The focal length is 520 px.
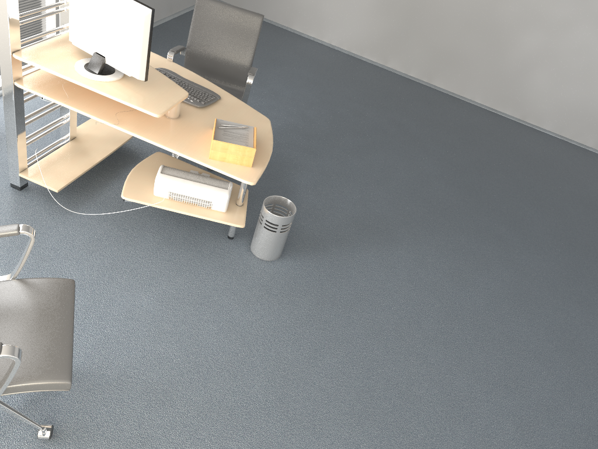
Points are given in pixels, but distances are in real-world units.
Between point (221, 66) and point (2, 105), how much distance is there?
1.63 m

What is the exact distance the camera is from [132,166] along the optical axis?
3661 millimetres

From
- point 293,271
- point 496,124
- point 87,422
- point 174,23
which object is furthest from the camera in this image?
point 496,124

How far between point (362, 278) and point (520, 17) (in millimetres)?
4247

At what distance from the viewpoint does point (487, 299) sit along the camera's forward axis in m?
3.62

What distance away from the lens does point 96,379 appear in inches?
93.7

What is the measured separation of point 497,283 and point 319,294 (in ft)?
4.77

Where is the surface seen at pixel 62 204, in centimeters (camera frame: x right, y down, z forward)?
(-145, -12, 318)

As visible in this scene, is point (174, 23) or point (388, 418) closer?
point (388, 418)

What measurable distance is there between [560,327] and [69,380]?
10.5ft

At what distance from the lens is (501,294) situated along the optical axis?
12.2ft

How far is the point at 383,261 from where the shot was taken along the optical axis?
3.63m

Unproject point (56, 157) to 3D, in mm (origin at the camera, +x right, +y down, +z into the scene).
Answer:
(-1540, -424, 3286)

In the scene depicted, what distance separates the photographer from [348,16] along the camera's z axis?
21.2ft

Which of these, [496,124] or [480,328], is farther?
[496,124]

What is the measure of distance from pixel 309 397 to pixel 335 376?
21 centimetres

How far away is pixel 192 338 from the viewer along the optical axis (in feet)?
8.83

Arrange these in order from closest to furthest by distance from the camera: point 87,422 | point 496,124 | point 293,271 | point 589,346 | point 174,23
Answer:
point 87,422 < point 293,271 < point 589,346 < point 174,23 < point 496,124

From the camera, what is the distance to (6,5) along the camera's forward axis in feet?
8.16

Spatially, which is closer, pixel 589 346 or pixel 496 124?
pixel 589 346

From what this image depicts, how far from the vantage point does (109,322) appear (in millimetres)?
2630

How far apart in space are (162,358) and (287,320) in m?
0.74

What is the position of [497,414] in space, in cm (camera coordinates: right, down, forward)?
(110, 105, 286)
